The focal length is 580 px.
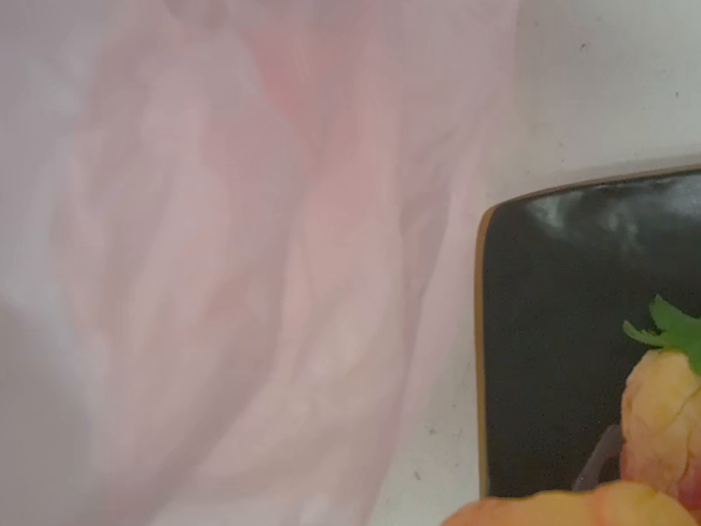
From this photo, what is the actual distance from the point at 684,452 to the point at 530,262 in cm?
6.6

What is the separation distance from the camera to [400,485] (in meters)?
0.18

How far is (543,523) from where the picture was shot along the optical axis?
0.08 m

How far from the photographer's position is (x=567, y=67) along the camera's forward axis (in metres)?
0.18

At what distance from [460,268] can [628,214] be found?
0.06 m

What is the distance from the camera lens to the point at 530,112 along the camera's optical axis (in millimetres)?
181

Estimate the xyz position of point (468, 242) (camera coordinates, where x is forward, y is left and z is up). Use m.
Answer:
(0.182, -0.039, 0.006)

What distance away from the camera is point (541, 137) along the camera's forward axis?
0.18 meters

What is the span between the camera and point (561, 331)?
6.05 inches

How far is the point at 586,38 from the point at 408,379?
0.12m

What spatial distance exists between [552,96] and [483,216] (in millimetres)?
47

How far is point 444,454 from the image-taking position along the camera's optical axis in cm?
17.2

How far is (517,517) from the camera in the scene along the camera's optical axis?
8.4 centimetres

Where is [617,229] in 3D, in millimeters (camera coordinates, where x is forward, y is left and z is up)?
(151, -77, 9)

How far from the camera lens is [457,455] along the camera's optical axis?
17.0 cm

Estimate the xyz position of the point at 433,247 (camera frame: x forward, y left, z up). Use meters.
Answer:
(0.185, -0.028, 0.005)
